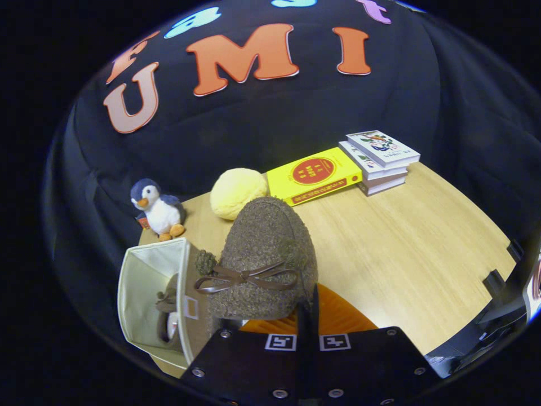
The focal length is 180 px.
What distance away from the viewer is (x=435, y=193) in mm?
403

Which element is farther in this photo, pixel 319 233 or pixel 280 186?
pixel 280 186

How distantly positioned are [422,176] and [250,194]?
58.6 cm

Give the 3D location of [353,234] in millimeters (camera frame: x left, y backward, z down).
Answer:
(-195, -400, 86)

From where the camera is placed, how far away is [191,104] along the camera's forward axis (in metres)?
0.517

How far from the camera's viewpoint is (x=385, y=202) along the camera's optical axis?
0.449 metres

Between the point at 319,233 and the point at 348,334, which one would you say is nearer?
the point at 348,334

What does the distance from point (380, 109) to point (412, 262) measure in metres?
0.735

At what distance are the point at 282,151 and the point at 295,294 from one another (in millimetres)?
668

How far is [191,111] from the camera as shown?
538 mm

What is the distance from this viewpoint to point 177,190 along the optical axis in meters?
0.753

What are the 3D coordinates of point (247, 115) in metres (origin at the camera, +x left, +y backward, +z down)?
(0.096, -0.589, -0.352)

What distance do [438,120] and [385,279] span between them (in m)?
1.060

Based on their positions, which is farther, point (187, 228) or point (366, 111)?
point (366, 111)

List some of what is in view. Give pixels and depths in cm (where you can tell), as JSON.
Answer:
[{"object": "yellow book", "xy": [312, 175], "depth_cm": 52.5}, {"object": "fuzzy brown shoe", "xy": [262, 257], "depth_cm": 11.9}, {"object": "wooden table", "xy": [422, 254], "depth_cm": 28.5}, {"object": "yellow round plush", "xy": [236, 192], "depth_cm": 47.2}, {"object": "cream storage box", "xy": [149, 270]}, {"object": "penguin plush", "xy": [158, 210], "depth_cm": 48.6}]

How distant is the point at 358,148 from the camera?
57.6 cm

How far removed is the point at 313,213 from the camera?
1.611ft

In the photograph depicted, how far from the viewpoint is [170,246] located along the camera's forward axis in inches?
11.48
